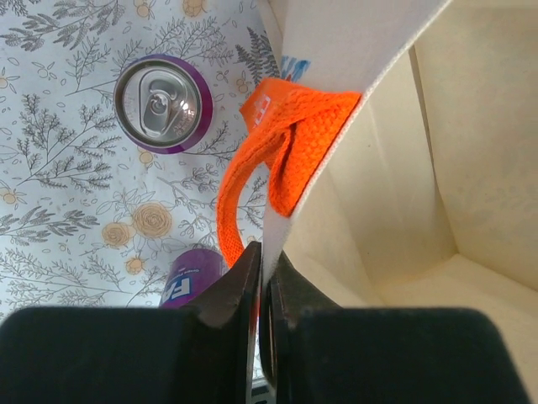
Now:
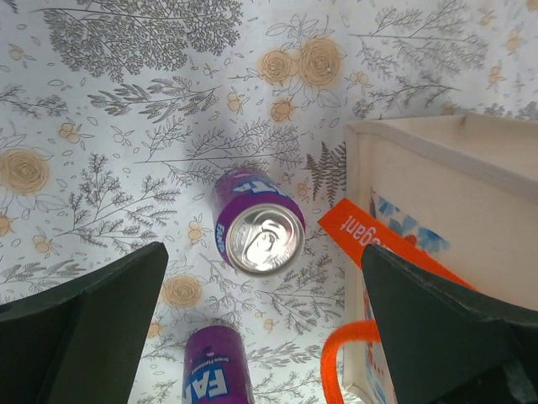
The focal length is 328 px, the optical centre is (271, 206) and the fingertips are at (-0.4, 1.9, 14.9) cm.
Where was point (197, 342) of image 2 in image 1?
[174, 266]
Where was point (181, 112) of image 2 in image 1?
[93, 31]
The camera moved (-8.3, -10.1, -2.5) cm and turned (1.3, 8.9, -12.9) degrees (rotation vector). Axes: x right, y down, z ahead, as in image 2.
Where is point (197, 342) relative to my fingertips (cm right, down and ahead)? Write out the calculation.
In image 1: (174, 266)
Lens distortion: small
Corrected for the turn = (174, 266) rotated by (-1.3, -8.9, 12.9) degrees = (102, 247)
Shift in x = 102 − 197 = -95 px
Pixels from centre = 102 − 271 = -169 px
Depth = (focal length × move right − pixels from centre × move ahead) / shift = (328 × (-8.3) − (-169) × (-2.5)) / (-95) = (-2722.4 − 422.5) / (-95) = -3144.9 / (-95) = 33.1 cm
Right of the camera = (x − centre x) × depth / focal length = (197 − 271) × 33.1 / 328 = -7.5 cm
Down from the camera = (y − centre y) × depth / focal length = (342 − 206) × 33.1 / 328 = 13.7 cm
Offset = (right, down, depth) − fingertips = (-7.5, 13.7, 33.1) − (-0.4, 1.9, 14.9) = (-7.1, 11.8, 18.2) cm
Would the fingertips close on that exact spot? no
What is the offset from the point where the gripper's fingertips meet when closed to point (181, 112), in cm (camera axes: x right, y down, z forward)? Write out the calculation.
In image 1: (93, 31)
Lens distortion: small
Corrected for the turn = (93, 31) rotated by (-1.3, -8.9, 12.9) degrees = (73, -19)
Shift in y = -19 − 112 = -131 px
Pixels from centre = -19 − 206 = -225 px
Depth = (focal length × move down − pixels from centre × move ahead) / shift = (328 × (-10.1) − (-225) × (-2.5)) / (-131) = (-3312.8 − 562.5) / (-131) = -3875.3 / (-131) = 29.6 cm
Right of the camera = (x − centre x) × depth / focal length = (181 − 271) × 29.6 / 328 = -8.1 cm
Down from the camera = (y − centre y) × depth / focal length = (112 − 206) × 29.6 / 328 = -8.5 cm
Offset = (right, down, depth) − fingertips = (-8.1, -8.5, 29.6) − (-0.4, 1.9, 14.9) = (-7.7, -10.4, 14.7) cm
Would the fingertips close on that exact spot? no
